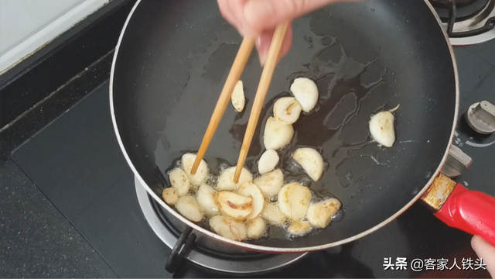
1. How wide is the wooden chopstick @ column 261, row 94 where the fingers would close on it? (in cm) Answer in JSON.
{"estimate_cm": 0.7}
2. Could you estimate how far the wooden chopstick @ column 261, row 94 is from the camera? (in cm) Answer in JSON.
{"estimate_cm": 39.6}
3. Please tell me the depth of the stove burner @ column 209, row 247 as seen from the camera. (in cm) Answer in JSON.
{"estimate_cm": 45.0}
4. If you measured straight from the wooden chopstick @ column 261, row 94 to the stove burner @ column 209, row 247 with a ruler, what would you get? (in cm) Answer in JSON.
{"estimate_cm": 15.1}
